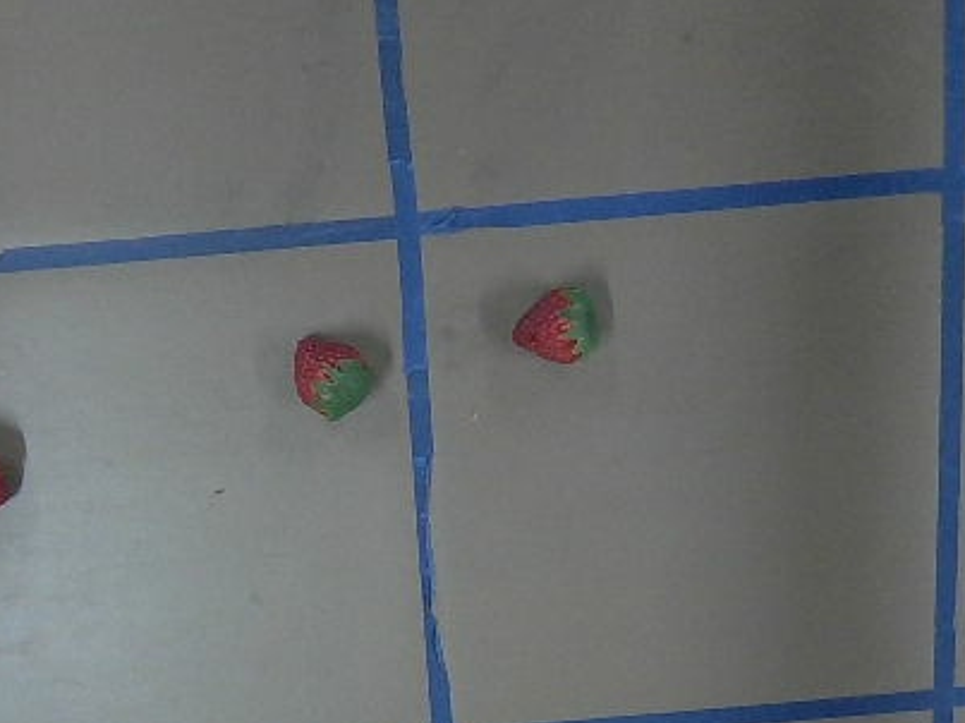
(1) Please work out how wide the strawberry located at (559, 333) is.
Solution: To grasp the strawberry located at (559, 333), the gripper must open about 31 millimetres.
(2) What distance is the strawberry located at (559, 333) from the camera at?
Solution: Looking through the camera, the strawberry located at (559, 333) is about 461 millimetres away.
